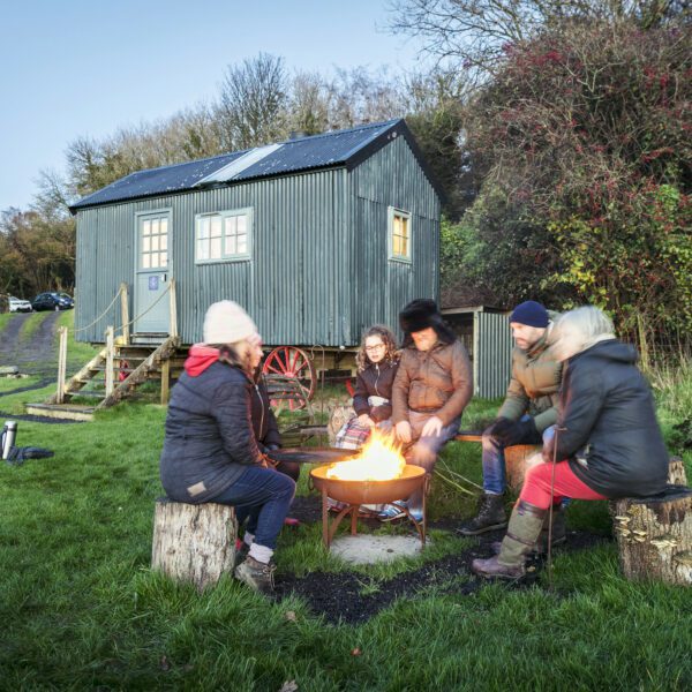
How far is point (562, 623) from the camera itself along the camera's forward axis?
3.32 meters

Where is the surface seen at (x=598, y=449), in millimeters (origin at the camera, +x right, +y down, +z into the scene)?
(1367, 560, 3730)

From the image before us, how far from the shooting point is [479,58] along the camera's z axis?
1548 cm

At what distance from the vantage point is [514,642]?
3.09 meters

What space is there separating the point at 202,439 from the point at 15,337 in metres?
31.2

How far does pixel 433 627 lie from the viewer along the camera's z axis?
10.8 feet

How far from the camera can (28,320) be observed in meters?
35.5

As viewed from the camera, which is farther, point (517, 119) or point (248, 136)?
point (248, 136)

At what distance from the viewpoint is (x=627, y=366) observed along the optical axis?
375 centimetres

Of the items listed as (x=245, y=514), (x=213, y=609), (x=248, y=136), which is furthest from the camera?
(x=248, y=136)

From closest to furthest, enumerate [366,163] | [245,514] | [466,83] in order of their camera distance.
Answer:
1. [245,514]
2. [366,163]
3. [466,83]

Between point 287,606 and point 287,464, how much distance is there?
1547 millimetres

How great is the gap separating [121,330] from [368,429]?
10464 millimetres

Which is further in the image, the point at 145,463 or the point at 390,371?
the point at 145,463

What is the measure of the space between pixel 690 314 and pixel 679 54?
15.4 feet

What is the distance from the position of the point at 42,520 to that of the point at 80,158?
3543cm

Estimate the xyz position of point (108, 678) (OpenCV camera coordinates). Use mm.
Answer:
(-965, 1355, 2801)

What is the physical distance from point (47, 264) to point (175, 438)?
46591 mm

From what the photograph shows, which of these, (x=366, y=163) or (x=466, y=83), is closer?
(x=366, y=163)

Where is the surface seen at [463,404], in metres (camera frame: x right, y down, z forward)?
(0.95, 0.47, 5.56)

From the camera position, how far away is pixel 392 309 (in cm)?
1322

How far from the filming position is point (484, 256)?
50.8 ft

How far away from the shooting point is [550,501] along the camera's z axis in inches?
154
